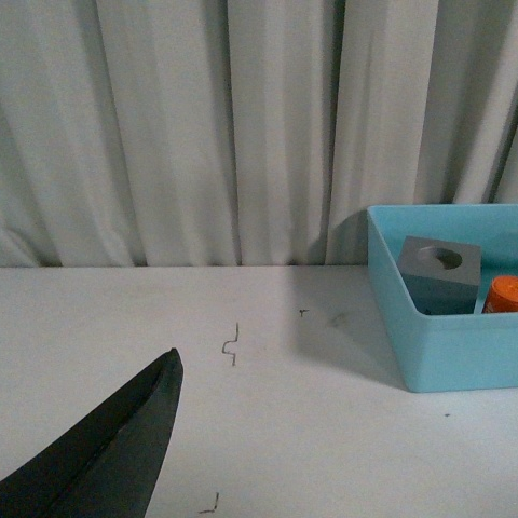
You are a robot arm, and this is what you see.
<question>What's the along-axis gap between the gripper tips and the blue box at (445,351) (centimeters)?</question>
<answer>Looks like 22.2cm.</answer>
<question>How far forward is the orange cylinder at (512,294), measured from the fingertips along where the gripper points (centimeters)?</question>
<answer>About 28.4cm, forward only.</answer>
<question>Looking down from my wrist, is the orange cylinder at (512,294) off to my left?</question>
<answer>No.</answer>
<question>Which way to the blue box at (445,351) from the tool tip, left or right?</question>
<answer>The blue box at (445,351)? right.</answer>
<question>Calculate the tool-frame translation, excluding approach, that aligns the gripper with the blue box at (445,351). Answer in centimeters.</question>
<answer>It's 11.5cm to the right and 19.4cm down in the gripper's frame.</answer>
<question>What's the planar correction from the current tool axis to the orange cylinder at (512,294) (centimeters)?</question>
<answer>Go 19.7cm to the right and 17.3cm down.</answer>
